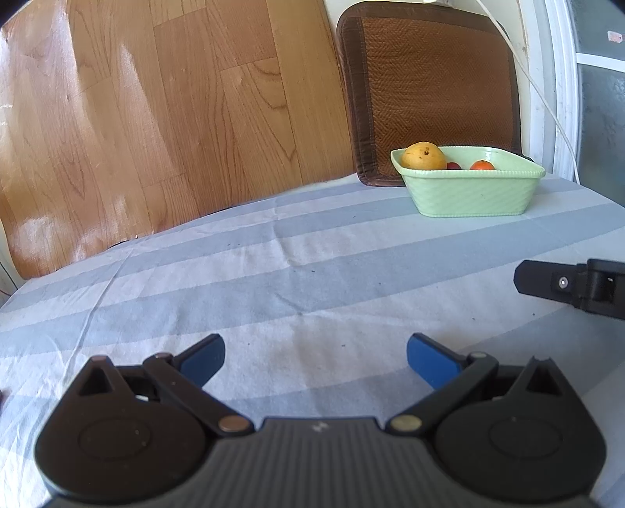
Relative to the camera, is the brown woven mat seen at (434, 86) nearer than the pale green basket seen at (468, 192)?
No.
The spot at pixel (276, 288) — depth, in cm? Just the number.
22.9
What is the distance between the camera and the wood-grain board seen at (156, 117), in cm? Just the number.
35.9
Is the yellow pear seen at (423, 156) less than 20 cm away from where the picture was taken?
No.
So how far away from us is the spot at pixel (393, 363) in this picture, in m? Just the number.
0.152
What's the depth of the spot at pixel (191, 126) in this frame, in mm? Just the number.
383
